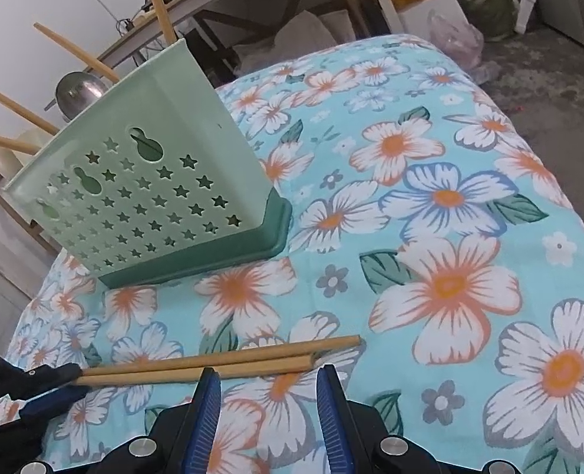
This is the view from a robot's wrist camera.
the point at (79,240) or the point at (335,390) nearer to camera the point at (335,390)
Which is nearest the camera out of the point at (479,69) and the point at (19,350)? the point at (19,350)
Depth check: which is nearer the camera, the point at (39,181) or the point at (1,315)? the point at (39,181)
